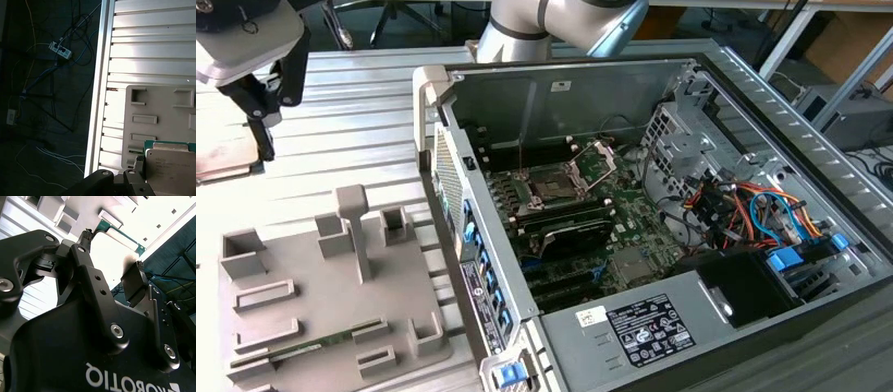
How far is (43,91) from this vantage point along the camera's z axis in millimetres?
1305

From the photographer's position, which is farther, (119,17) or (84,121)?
(84,121)

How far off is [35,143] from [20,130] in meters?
0.184

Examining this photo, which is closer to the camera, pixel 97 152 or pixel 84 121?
pixel 97 152

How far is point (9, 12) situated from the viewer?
4.755 feet

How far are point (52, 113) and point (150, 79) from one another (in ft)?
3.387

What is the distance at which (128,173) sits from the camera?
111mm

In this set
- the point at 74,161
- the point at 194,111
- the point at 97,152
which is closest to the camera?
the point at 194,111

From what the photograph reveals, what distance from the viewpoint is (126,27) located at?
379 mm

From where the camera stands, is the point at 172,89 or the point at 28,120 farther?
the point at 28,120

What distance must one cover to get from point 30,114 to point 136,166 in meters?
1.341

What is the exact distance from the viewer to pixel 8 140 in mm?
1371

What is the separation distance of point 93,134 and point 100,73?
14.4 centimetres

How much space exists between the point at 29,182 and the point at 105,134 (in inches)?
48.11

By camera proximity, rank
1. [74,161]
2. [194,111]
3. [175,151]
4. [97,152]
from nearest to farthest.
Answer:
[175,151] → [194,111] → [97,152] → [74,161]

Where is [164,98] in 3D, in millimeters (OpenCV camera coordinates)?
(136, 2, 337)

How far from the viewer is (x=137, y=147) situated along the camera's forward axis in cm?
34.0

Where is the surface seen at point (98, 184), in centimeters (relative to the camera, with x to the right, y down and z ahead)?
(0.0, 5.1, 9.5)

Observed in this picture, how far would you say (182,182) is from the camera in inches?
5.06

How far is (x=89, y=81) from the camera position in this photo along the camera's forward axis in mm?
1199

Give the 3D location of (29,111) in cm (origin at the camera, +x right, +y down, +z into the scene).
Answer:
(-58.0, 11.5, 133.7)

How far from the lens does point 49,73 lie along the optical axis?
51.21 inches

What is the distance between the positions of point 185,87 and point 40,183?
1.307m
